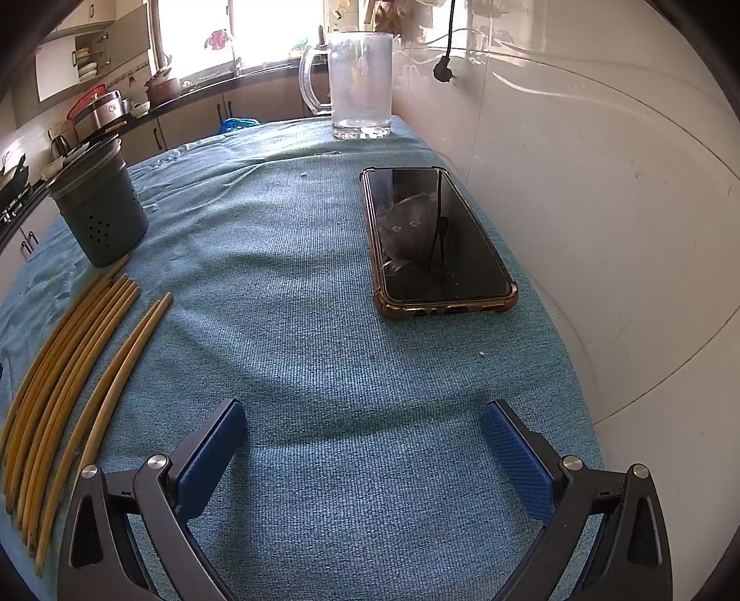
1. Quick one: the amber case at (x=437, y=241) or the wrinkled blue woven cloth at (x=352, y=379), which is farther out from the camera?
amber case
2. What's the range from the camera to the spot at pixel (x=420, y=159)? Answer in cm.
26.0
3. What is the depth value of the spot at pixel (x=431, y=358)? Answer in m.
0.126
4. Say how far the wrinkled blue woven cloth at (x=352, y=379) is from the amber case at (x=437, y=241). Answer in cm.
9.8
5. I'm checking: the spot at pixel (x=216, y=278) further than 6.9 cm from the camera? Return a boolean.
True
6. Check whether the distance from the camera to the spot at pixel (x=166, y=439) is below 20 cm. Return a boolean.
True
